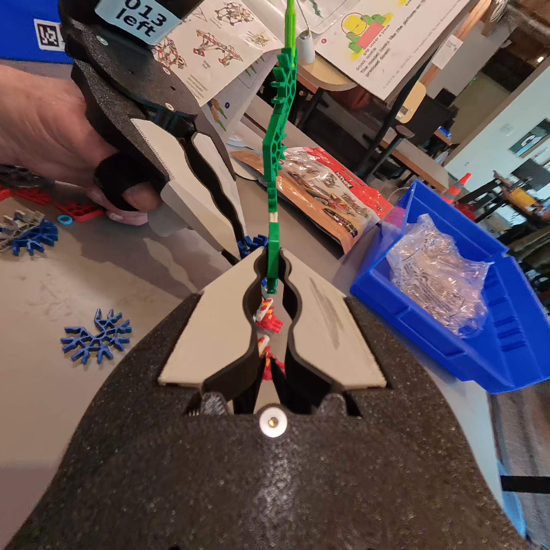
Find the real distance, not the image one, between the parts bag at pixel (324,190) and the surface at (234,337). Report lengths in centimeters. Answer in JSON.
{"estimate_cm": 43.8}
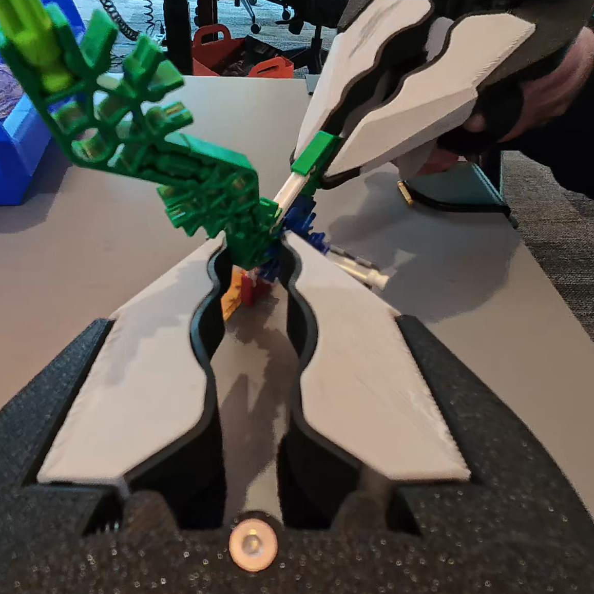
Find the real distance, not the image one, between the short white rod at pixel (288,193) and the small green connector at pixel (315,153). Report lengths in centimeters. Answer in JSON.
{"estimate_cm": 2.2}
